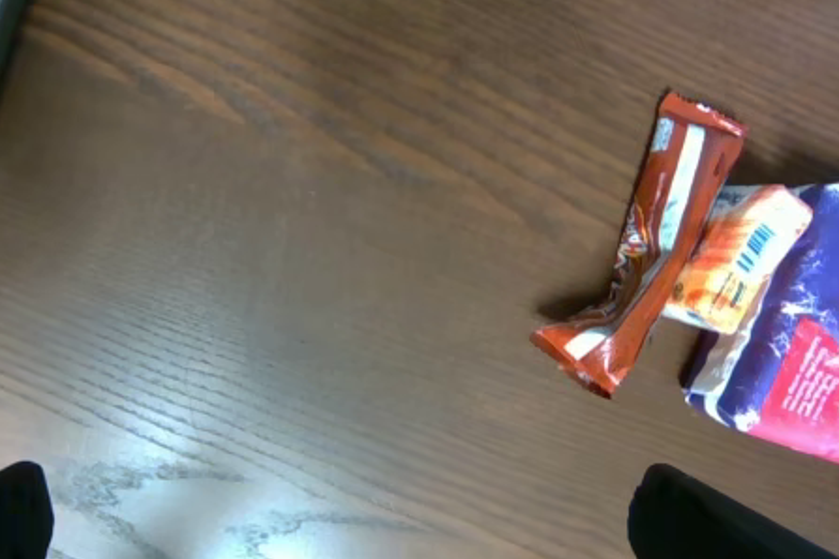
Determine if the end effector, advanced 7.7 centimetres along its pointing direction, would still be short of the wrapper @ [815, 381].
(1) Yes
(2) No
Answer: 1
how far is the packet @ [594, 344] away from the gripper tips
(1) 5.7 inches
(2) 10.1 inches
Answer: 2
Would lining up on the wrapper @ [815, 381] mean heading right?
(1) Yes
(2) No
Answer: 1
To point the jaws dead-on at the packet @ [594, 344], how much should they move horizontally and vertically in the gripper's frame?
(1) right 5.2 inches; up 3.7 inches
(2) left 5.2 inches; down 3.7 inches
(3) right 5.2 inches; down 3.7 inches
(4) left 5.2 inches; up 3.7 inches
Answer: 3
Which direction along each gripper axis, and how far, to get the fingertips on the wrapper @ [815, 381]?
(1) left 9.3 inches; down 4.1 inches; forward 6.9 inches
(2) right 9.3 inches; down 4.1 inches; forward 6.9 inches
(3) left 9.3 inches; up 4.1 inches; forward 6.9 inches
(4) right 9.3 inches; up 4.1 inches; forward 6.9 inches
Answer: 2
